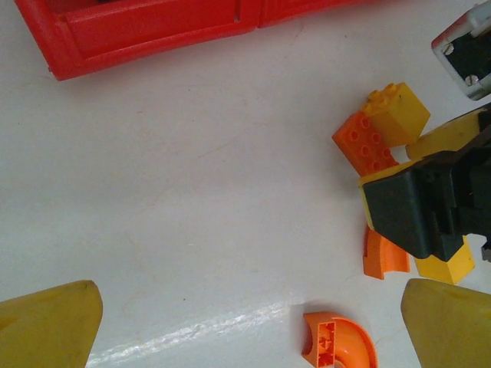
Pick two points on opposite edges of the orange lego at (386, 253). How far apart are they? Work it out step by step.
Actual span ≈ 3.5 cm
Edge pixels: (364, 252), (408, 255)
Apparent span = sqrt((408 - 364)^2 + (255 - 252)^2) = 44 px
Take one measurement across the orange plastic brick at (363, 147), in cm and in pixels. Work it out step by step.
Actual span ≈ 3.4 cm
Edge pixels: (348, 159), (380, 135)
Apparent span = sqrt((380 - 348)^2 + (159 - 135)^2) = 40 px
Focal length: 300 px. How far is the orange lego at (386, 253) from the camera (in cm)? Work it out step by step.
Depth = focal length * actual span / apparent span = 300 * 3.5 / 44 = 23.9 cm
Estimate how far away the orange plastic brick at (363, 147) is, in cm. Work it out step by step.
Depth = focal length * actual span / apparent span = 300 * 3.4 / 40 = 25.5 cm
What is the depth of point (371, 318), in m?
0.251
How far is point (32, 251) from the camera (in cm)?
16.1
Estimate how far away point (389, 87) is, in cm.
23.3
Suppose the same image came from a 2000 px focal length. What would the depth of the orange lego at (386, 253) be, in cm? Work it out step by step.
Depth = focal length * actual span / apparent span = 2000 * 3.5 / 44 = 159.1 cm
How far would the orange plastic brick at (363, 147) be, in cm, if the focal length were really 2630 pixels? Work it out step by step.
Depth = focal length * actual span / apparent span = 2630 * 3.4 / 40 = 223.6 cm
